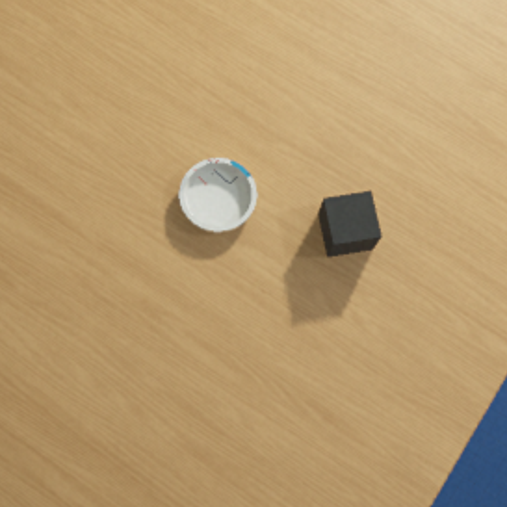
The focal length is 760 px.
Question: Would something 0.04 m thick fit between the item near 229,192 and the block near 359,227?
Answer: yes

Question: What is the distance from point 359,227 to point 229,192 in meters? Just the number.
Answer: 0.15

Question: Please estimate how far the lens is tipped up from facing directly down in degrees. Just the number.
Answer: 15

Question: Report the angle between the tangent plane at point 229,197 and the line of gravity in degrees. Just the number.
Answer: 90

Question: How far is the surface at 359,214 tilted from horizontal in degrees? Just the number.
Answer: 0

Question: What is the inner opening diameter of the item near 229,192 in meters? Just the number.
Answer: 0.07

